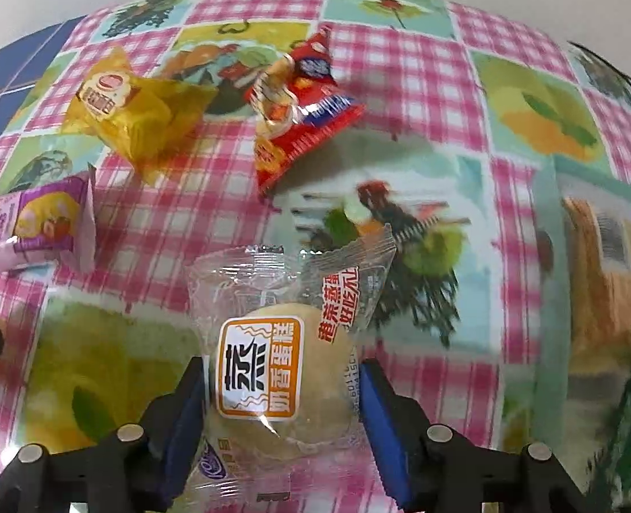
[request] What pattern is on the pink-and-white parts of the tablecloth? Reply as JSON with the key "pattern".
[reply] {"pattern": "checked"}
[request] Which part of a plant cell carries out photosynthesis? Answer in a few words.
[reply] The chloroplast
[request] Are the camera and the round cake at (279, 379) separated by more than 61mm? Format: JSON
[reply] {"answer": true}
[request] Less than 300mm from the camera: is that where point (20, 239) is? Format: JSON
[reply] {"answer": true}
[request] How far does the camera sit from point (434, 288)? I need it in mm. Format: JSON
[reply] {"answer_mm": 165}
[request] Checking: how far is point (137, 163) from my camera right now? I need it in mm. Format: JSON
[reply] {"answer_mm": 179}
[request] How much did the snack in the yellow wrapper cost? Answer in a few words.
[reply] Can't tell from the photo
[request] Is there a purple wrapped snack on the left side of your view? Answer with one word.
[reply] Yes
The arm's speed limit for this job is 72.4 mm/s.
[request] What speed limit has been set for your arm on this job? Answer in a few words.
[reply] 72.4 mm/s
